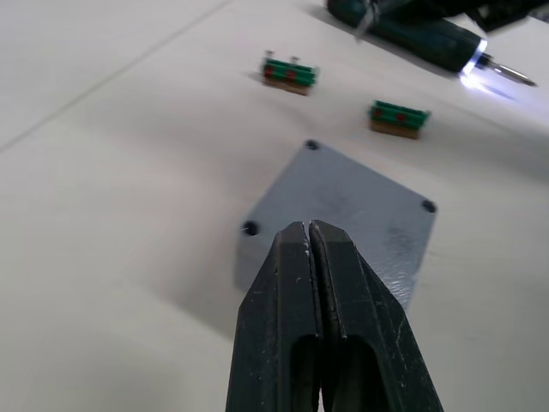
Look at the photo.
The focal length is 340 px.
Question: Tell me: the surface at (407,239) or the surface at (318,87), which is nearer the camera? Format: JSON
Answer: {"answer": "surface at (407,239)"}

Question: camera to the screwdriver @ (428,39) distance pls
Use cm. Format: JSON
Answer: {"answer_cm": 35.2}

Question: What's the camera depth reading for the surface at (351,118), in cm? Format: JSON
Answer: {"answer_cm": 28.9}

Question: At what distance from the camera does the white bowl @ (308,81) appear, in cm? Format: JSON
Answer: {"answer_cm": null}

